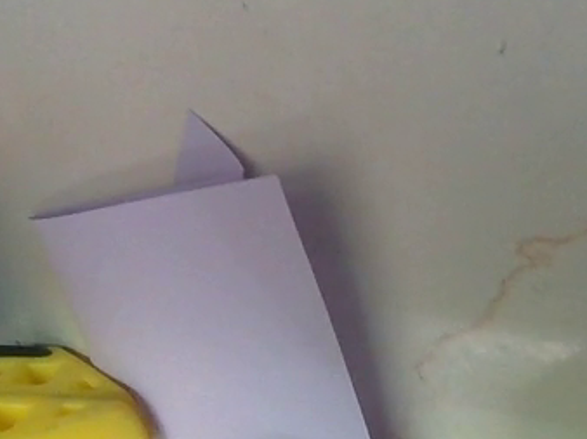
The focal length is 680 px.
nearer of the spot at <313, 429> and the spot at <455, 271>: The spot at <455, 271>.
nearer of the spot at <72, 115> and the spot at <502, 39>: The spot at <502, 39>.
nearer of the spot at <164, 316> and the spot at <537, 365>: The spot at <537, 365>.
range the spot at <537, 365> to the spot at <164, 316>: 8.2 centimeters.
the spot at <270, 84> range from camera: 10.1 centimeters.
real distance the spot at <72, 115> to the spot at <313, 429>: 7.9 centimeters.
